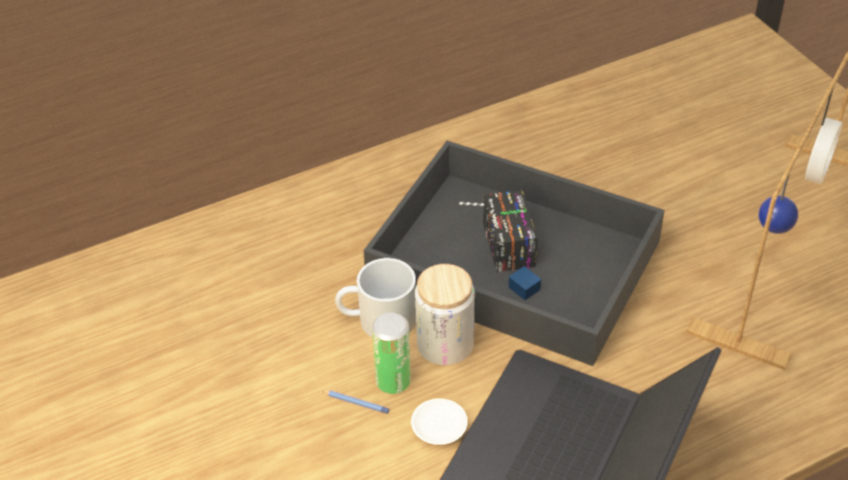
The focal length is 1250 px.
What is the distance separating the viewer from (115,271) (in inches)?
81.94

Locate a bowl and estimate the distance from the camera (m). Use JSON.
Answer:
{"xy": [439, 421], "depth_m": 1.848}

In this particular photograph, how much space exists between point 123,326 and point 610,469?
31.58 inches

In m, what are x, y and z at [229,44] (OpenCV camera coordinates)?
(-0.613, -0.616, 3.940)

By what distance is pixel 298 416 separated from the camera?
6.117ft

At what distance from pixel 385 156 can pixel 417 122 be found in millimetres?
1398

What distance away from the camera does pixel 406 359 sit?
1.845m

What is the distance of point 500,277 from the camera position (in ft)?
6.731

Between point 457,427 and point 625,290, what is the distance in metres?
0.354

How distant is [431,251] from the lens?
2096 mm

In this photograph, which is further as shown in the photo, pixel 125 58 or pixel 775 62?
pixel 125 58

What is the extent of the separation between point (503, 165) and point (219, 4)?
220.3 cm

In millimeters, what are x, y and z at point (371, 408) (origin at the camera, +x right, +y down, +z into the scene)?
(-78, 251, 1866)

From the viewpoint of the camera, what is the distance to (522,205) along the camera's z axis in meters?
2.070

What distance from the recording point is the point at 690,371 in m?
1.746

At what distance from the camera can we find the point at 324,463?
1.805m

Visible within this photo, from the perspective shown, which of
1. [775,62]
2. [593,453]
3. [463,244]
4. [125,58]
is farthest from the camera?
[125,58]
